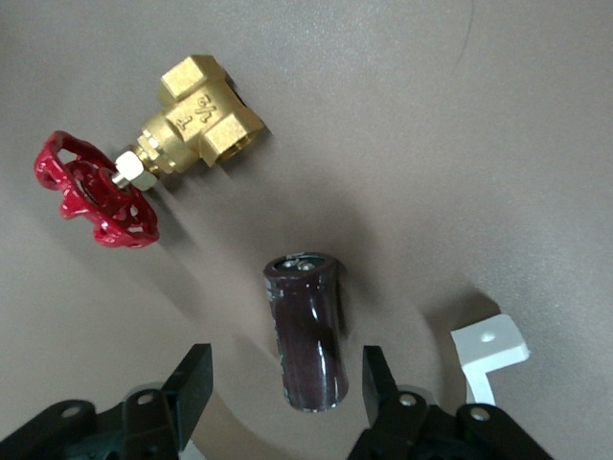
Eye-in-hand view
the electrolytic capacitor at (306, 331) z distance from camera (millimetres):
143
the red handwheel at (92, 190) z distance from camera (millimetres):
135
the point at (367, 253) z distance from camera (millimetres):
163
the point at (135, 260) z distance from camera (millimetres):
179
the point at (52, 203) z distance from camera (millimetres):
176
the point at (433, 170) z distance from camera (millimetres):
150
